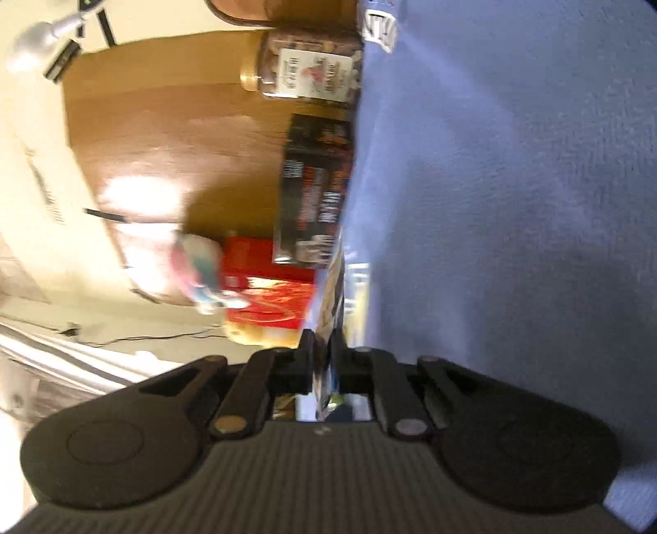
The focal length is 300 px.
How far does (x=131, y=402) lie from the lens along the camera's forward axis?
0.184 ft

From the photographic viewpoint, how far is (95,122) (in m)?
0.416

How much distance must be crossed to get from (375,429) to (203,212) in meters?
0.629

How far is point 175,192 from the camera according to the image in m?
0.569

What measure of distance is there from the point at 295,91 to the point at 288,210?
0.526ft

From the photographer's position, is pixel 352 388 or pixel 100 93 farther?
pixel 100 93

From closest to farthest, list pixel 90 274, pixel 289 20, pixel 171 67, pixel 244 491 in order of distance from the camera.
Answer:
pixel 244 491 → pixel 289 20 → pixel 171 67 → pixel 90 274

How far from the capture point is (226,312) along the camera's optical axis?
707 millimetres

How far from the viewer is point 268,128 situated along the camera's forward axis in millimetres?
485

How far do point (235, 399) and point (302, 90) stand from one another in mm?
376

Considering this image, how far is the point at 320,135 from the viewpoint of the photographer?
36.0 cm

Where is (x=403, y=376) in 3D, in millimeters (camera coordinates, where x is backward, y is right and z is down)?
(-78, 23, 31)

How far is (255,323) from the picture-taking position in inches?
28.98

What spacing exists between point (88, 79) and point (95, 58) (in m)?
0.044

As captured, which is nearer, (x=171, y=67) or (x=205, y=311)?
(x=171, y=67)

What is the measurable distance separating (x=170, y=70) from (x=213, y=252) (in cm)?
36.8

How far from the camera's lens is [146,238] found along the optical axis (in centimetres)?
66.2

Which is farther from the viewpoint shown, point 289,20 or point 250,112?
point 250,112

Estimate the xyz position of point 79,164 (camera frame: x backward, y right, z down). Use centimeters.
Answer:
(-47.5, -51.1, -21.1)

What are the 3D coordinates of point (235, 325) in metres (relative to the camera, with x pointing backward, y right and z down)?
(-0.740, -0.211, 0.155)

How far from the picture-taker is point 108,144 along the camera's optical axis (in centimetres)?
45.6

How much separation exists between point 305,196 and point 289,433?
354 mm

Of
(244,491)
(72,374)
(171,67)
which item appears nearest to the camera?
(244,491)
